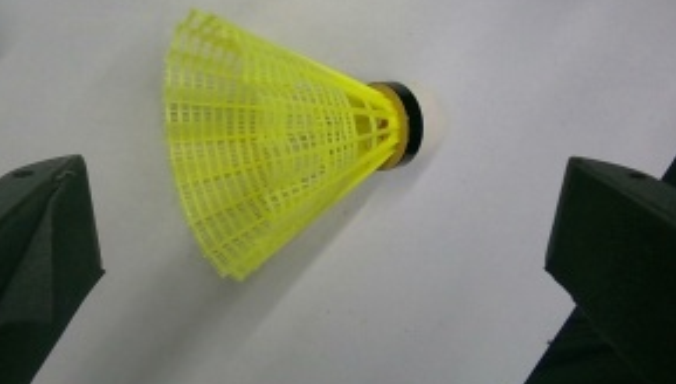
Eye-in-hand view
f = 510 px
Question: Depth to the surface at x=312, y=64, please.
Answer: Around 5.1 inches

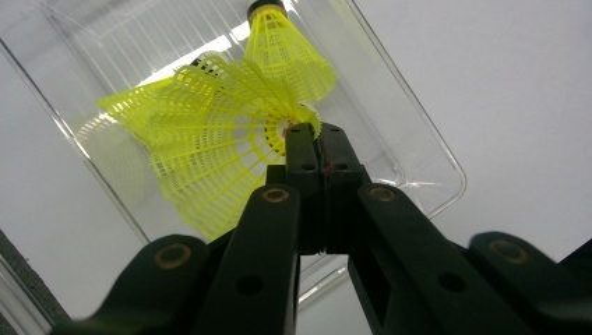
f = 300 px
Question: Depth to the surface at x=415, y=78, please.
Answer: Around 9.1 inches

